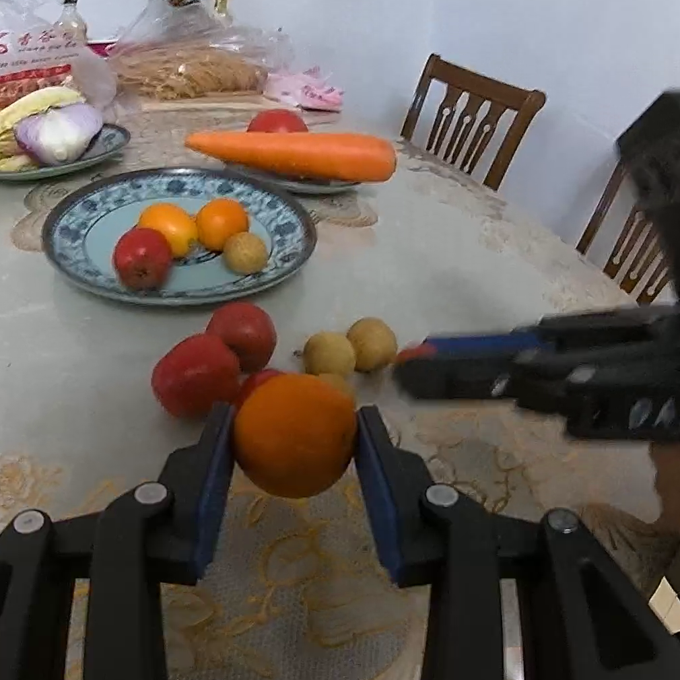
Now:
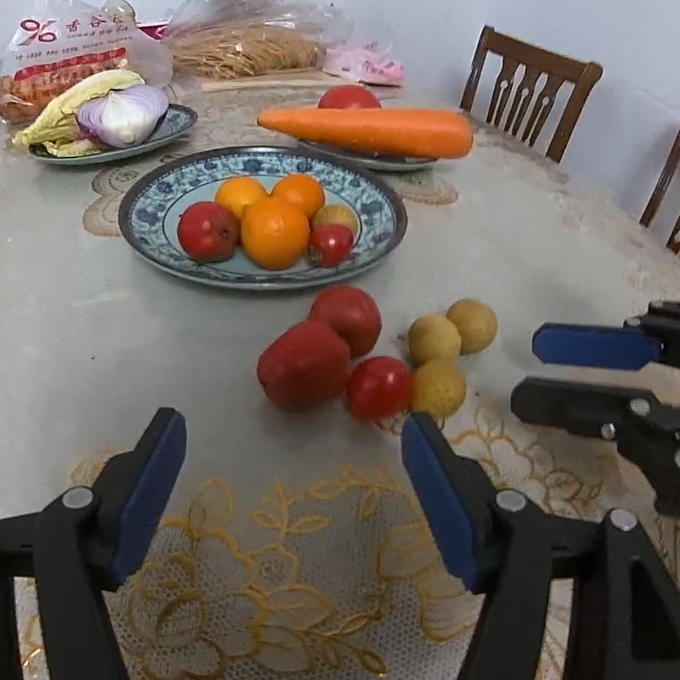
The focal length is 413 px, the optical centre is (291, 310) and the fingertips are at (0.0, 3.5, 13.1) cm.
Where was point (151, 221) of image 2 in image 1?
[72, 238]
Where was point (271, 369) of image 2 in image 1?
[162, 381]
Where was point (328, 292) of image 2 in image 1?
[225, 308]
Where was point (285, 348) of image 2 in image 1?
[175, 360]
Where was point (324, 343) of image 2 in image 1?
[214, 355]
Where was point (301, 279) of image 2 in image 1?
[205, 295]
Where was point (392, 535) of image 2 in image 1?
[277, 542]
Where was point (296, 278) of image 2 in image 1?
[201, 294]
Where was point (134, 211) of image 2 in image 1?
[58, 228]
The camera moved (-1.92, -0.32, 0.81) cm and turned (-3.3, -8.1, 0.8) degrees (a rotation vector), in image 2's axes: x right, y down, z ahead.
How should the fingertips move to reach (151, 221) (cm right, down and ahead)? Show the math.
Same point in image 1: (72, 238)
Lens distortion: too large to triangulate
Estimated depth: about 23.9 cm
Right of the camera: about -8.6 cm
Down from the camera: about -5.4 cm
Offset = (right, down, depth) - fingertips = (-8.6, -5.4, 23.9) - (0.0, 3.5, 13.1) = (-8.6, -8.9, 10.8) cm
Between the fingers? no
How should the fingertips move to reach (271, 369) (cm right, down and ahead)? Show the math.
Same point in image 1: (162, 381)
Lens distortion: too large to triangulate
Estimated depth: about 14.3 cm
Right of the camera = (x - centre x) * depth / focal length = (271 - 291) * 14.3 / 413 = -0.7 cm
Down from the camera = (y - centre y) * depth / focal length = (369 - 310) * 14.3 / 413 = 2.0 cm
Offset = (right, down, depth) - fingertips = (-0.7, 2.0, 14.3) - (0.0, 3.5, 13.1) = (-0.7, -1.5, 1.2) cm
Between the fingers? no
